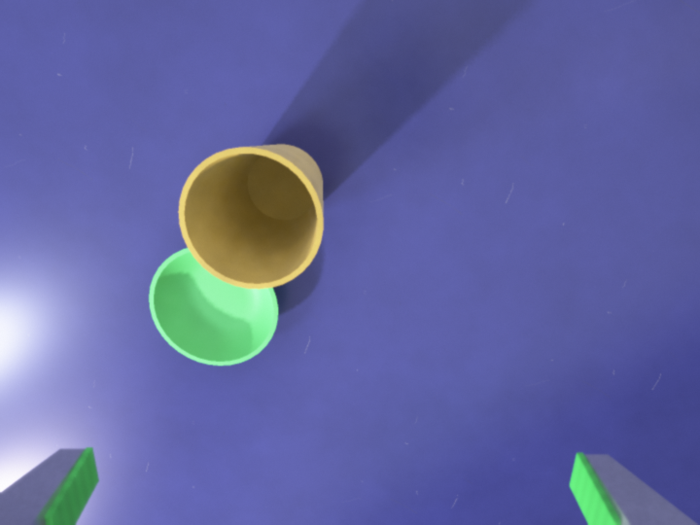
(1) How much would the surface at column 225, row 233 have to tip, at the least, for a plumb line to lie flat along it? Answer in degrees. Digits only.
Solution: 7
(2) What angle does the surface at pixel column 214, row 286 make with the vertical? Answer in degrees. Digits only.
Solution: 90
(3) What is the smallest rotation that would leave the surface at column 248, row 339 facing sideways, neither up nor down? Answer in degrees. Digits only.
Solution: 43
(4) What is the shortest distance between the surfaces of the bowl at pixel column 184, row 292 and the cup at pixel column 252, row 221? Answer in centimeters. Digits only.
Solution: 2.1
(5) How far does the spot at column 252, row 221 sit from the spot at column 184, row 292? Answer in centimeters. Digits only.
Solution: 8.4
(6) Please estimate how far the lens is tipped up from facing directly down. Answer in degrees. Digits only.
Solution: 20
